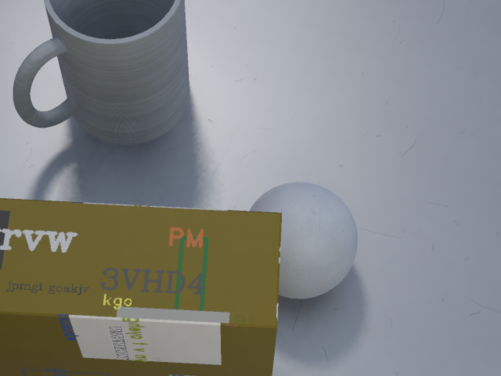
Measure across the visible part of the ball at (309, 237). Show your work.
Real size ≈ 6.4 cm
Edge pixels: (291, 183), (328, 291)
Size in the image = √((328 - 291)² + (291 - 183)²) = 114 px
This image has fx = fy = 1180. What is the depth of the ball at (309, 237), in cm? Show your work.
Depth = focal length · real size / size in the image = 1180 · 6.4 / 114 = 66.2 cm
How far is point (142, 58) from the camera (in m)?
0.657
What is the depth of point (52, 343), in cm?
50.6
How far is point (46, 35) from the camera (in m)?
0.775
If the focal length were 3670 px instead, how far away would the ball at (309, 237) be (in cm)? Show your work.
Depth = focal length · real size / size in the image = 3670 · 6.4 / 114 = 206.0 cm
